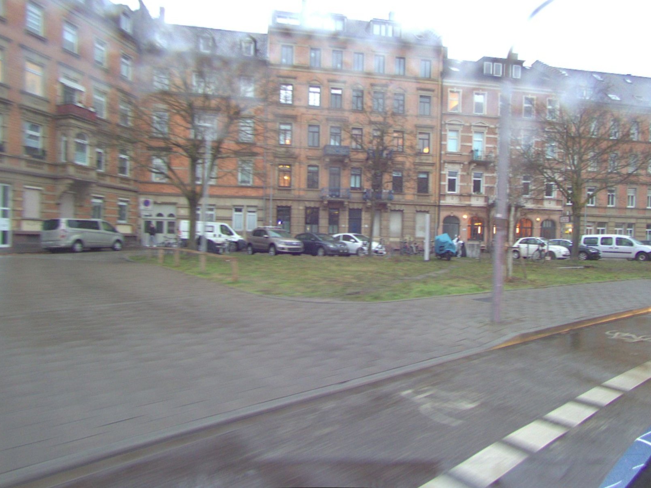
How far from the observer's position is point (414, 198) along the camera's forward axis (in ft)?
122

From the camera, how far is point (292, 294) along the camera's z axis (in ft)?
29.9

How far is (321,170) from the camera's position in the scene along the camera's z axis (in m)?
35.6

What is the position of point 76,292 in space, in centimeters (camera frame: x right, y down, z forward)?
(-538, 100, 875)

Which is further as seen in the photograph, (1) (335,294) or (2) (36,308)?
(1) (335,294)

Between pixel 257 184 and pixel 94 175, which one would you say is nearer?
pixel 94 175

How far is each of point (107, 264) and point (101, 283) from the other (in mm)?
5685

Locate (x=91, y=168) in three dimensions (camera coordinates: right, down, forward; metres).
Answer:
(-16.00, -5.00, 27.63)

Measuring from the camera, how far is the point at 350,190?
36.1 m

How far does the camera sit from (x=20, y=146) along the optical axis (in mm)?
24225

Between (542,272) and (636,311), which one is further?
(542,272)

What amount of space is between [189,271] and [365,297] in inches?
263

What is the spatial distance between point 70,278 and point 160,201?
24041 mm

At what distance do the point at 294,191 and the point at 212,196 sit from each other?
273 inches

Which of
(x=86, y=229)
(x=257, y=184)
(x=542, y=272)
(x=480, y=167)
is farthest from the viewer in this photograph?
(x=480, y=167)

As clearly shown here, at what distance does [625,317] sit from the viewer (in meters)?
8.92

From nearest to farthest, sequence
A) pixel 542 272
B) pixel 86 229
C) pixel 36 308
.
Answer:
pixel 36 308, pixel 542 272, pixel 86 229

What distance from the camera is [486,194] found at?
38207 millimetres

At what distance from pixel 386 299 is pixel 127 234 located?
2906 cm

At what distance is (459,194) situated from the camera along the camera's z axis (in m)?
37.8

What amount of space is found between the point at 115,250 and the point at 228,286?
61.6 ft

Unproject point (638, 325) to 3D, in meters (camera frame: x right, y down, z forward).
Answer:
(6.08, 1.52, 7.84)

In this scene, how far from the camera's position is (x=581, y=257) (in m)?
22.6
